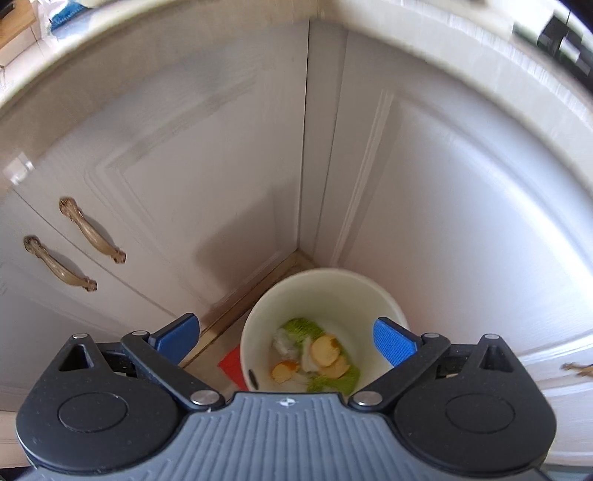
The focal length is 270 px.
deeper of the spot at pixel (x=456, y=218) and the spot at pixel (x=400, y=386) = The spot at pixel (x=456, y=218).
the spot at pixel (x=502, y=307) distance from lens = 12.8 inches.
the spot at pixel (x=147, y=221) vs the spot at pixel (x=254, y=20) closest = The spot at pixel (x=254, y=20).
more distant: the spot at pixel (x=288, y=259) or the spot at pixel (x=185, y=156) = The spot at pixel (x=288, y=259).
